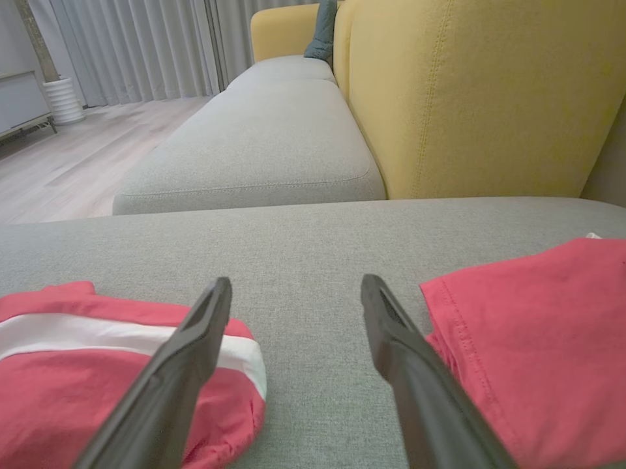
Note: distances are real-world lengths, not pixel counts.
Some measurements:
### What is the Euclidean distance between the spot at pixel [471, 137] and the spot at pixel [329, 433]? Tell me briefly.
Just about 47.9 cm.

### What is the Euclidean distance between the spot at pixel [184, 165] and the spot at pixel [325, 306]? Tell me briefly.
Just about 52.5 cm.

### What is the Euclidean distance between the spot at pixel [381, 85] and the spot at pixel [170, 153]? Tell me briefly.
Just about 48.7 cm.

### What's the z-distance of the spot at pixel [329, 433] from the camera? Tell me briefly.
Looks like 18.4 cm.

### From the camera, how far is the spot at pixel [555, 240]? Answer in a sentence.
That's 34.8 cm.

